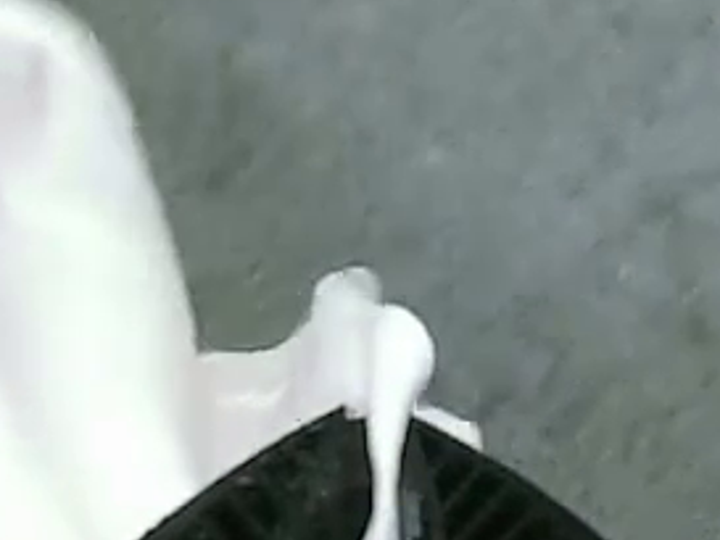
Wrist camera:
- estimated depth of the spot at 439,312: 0.268 m
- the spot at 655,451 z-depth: 0.286 m
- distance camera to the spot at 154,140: 0.250 m
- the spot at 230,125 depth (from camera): 0.255 m
